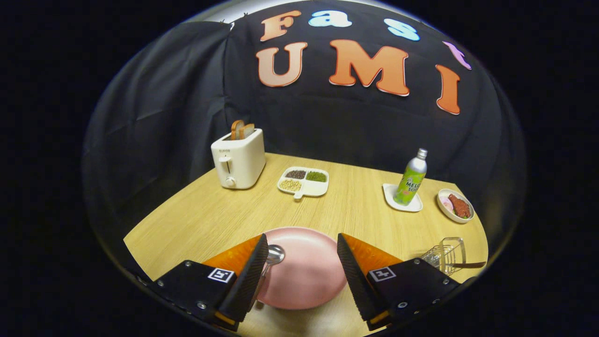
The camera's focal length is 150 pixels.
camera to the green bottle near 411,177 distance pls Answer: About 35.6 cm.
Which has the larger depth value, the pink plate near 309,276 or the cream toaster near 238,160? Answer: My answer is the cream toaster.
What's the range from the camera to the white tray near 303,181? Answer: Close to 50.9 cm.
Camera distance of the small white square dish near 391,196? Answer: Looks like 45.0 cm.
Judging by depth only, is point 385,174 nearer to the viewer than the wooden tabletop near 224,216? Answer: no
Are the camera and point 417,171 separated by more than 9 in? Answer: yes
